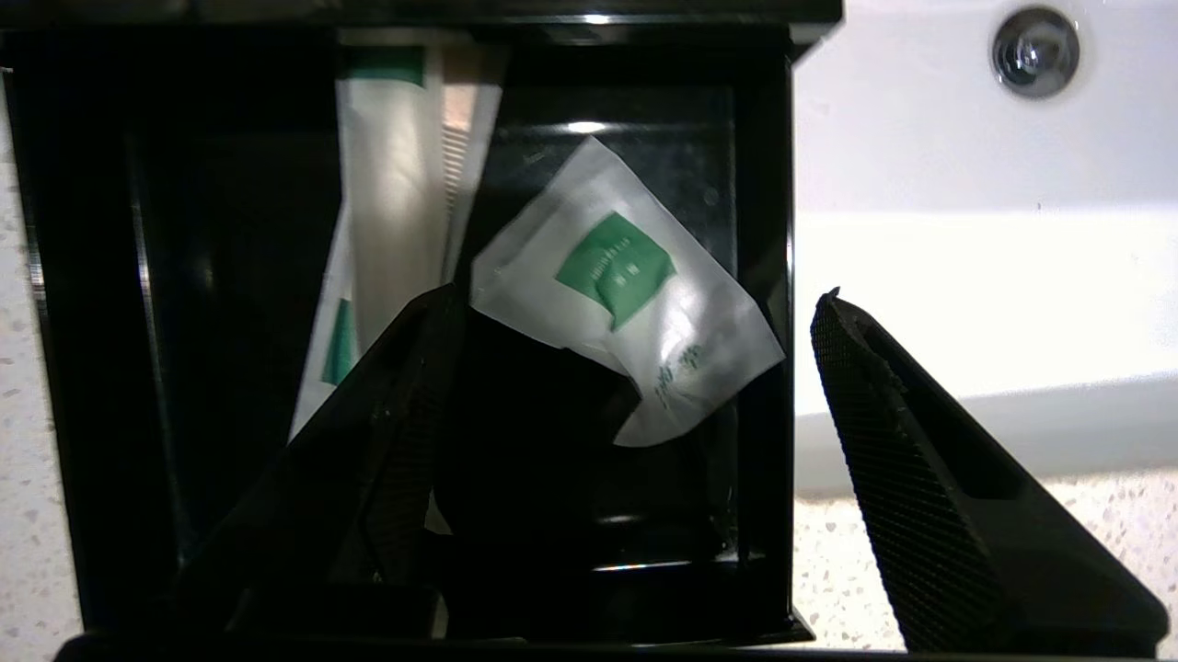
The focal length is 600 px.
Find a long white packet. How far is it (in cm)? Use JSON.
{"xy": [599, 279], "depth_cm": 17.3}
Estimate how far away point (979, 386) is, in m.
0.357
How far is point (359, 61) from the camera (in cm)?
16.4
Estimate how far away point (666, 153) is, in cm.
19.7
